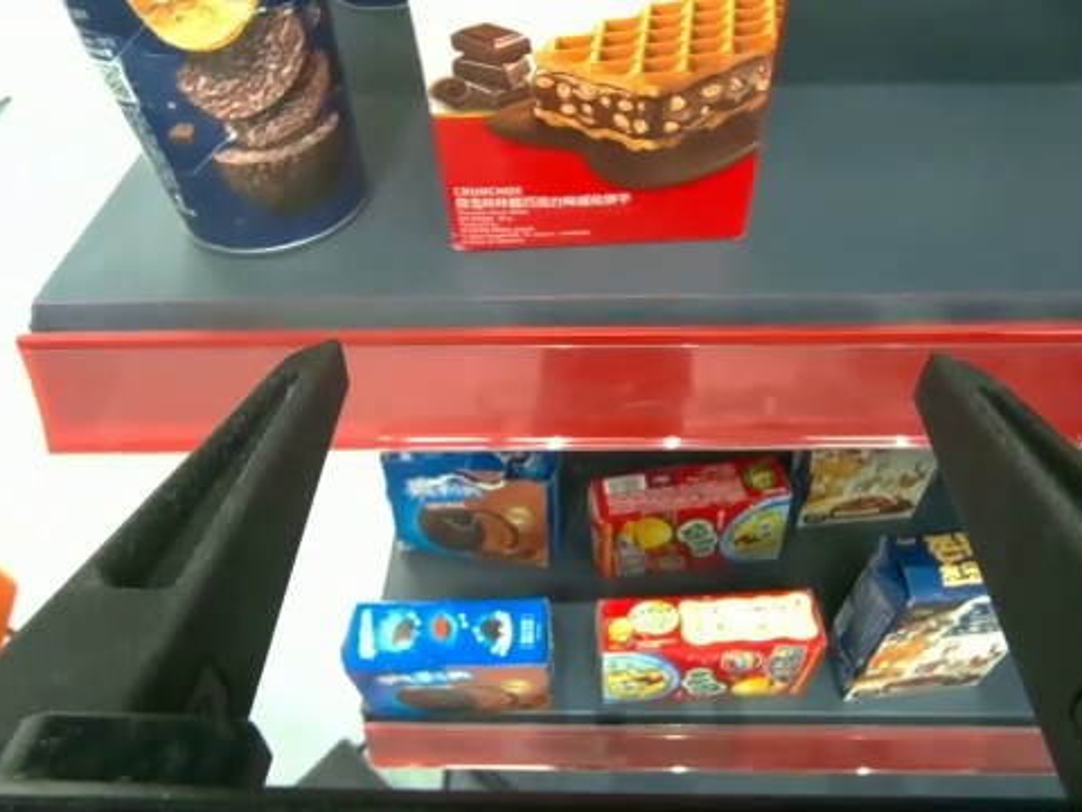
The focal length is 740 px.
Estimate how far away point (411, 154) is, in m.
0.287
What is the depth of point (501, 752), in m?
0.541
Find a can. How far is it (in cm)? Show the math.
Position in the image: (219, 68)
Opposite edges: (135, 133), (345, 89)
Apparent size = √((345 - 135)² + (133 - 89)²) = 215 px
True size ≈ 6.6 cm
Distance = focal length · true size / apparent size = 740 · 6.6 / 215 = 22.7 cm
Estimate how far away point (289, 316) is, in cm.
23.9
